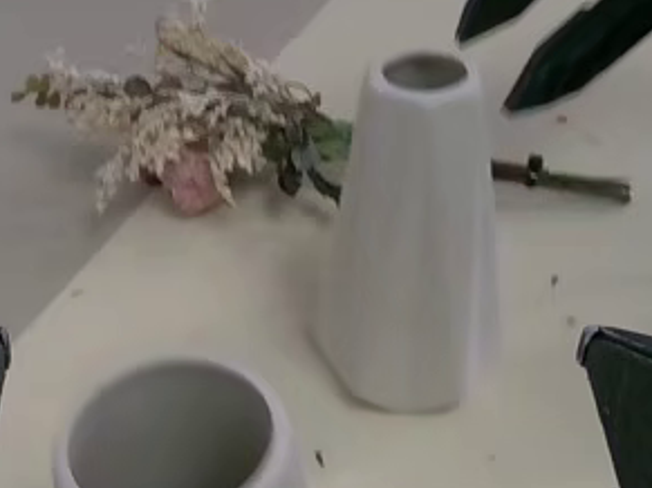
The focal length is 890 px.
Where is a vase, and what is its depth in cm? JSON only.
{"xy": [411, 334], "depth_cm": 34.2}
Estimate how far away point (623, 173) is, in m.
0.479
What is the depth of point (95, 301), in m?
0.447
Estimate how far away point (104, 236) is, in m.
0.487
